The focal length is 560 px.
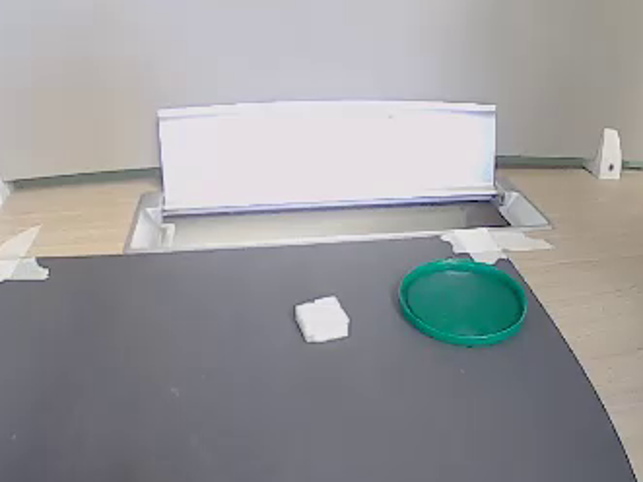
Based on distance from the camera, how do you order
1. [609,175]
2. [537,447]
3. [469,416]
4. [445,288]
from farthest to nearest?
[609,175]
[445,288]
[469,416]
[537,447]

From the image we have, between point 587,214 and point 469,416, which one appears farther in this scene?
point 587,214

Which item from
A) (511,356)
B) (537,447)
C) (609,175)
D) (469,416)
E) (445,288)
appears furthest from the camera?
(609,175)

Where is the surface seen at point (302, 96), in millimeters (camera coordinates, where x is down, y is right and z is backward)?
(-125, -15, -469)

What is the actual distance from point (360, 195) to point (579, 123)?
0.910 feet

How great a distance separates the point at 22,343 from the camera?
11.13 inches

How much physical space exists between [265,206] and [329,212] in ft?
0.196

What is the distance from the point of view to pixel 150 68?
437 millimetres

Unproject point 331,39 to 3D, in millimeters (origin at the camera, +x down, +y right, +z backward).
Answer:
(-172, 12, -449)

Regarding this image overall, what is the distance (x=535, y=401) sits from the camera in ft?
0.820

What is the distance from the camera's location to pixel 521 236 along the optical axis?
0.412m

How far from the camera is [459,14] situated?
1.478 feet

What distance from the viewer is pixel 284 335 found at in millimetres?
305

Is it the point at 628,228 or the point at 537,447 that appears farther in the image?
the point at 628,228

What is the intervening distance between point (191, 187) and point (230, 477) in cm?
30.9

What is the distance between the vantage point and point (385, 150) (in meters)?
0.487

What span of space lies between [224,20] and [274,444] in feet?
1.126

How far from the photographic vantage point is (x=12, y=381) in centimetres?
25.2

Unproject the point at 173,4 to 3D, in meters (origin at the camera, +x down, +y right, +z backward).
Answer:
(-0.199, -0.119, -0.413)

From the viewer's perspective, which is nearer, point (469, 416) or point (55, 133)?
point (469, 416)

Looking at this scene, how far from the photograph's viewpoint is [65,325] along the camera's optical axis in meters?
0.302

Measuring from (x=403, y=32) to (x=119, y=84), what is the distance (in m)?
0.255

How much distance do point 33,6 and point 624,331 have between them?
541mm
